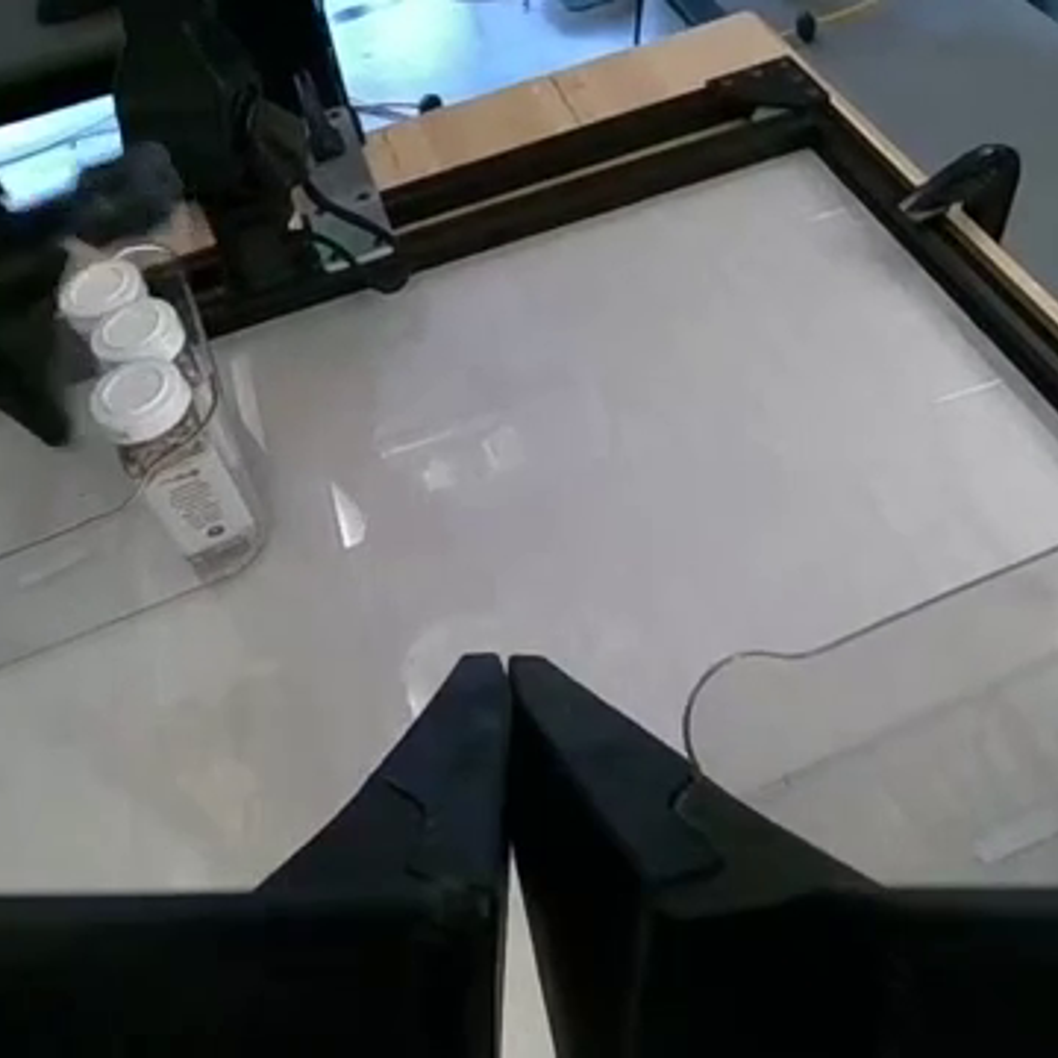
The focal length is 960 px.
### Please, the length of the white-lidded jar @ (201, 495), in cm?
Best guess, 12.1 cm.

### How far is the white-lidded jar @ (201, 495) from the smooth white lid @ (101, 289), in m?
That's roughly 0.125 m.

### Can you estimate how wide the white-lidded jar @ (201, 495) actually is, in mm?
I'd put it at 43 mm.

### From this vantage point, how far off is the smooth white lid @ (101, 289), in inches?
Roughly 19.6 in.

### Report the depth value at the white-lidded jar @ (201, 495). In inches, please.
About 18.7 in from the camera.

